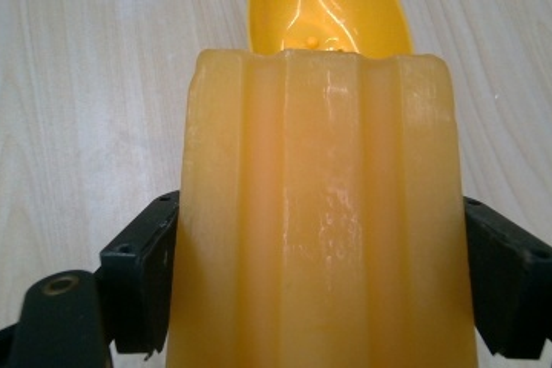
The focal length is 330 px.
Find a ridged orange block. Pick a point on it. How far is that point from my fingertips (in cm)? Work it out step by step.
Where the fingertips would meet: pixel (306, 203), depth ≈ 11.2 cm
Ridged orange block: pixel (319, 207), depth ≈ 7.5 cm
Forward = object depth − fingertip depth = 7.5 − 11.2 = -3.7 cm
Right of the fingertips ≈ 0.0 cm
Down from the fingertips ≈ -0.1 cm
Straight-line distance = √(forward² + right² + down²) = √((-3.7)² + 0.0² + (-0.1)²) = 3.7 cm
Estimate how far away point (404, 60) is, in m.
0.083
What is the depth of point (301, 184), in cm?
7.6
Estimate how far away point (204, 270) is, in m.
0.075
